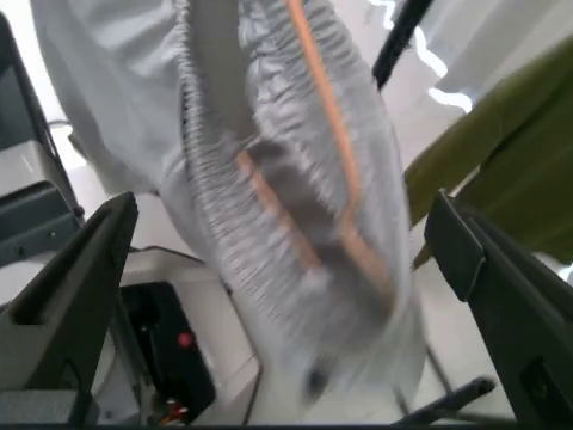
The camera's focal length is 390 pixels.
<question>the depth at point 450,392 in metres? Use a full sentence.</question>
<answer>The photo places point 450,392 at a depth of 1.079 m.</answer>
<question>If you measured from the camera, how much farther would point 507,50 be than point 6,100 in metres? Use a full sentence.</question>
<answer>Seen from the camera, point 507,50 lies further off than point 6,100 by about 0.917 m.</answer>
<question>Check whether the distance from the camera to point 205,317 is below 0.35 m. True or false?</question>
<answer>False</answer>
